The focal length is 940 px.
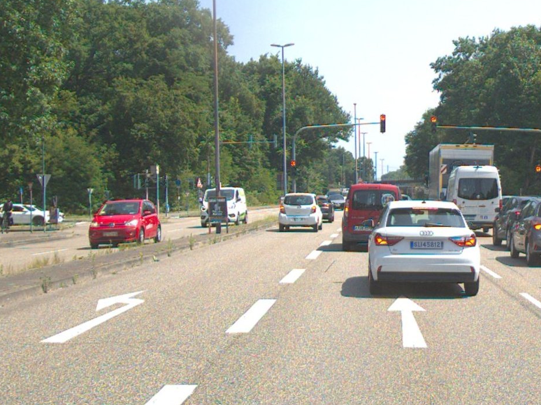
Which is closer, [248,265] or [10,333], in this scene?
[10,333]

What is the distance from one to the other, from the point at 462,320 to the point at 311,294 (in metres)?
3.56

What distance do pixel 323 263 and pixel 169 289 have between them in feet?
20.3

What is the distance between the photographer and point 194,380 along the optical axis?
7.88m

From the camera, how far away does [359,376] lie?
26.3 ft

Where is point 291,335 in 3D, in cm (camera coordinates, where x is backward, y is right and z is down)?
(-1020, 23, 137)

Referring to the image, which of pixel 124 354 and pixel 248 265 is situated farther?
pixel 248 265

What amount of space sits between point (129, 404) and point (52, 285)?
7819mm

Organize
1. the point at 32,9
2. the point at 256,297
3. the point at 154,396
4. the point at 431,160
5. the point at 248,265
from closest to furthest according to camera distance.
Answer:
the point at 154,396 → the point at 256,297 → the point at 248,265 → the point at 32,9 → the point at 431,160

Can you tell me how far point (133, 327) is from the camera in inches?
432

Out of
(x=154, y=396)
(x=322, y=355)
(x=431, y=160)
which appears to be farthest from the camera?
(x=431, y=160)

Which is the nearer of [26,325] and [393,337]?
[393,337]

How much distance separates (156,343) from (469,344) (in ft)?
10.5

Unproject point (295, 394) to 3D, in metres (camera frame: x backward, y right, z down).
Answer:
(-7.22, 0.20, 1.40)

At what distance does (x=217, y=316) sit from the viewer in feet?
39.0

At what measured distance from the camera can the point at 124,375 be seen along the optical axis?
26.8ft

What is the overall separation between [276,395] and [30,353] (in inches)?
120

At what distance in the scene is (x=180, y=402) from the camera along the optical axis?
697 centimetres

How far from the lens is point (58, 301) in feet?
43.8

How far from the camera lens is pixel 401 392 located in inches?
282

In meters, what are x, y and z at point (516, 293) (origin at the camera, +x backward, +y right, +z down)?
(-14.42, 3.83, 1.37)

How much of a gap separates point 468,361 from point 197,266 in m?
11.6

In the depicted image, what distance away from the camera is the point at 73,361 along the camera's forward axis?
872 cm
